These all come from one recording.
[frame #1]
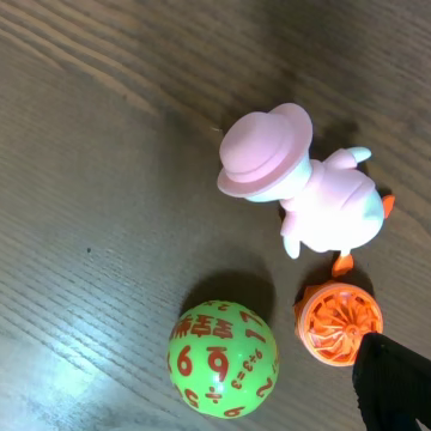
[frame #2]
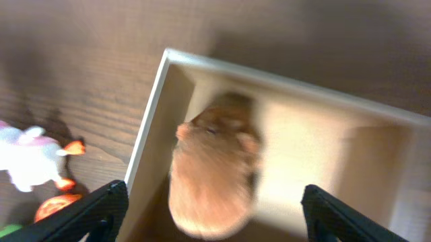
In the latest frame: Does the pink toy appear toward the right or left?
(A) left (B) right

(A) left

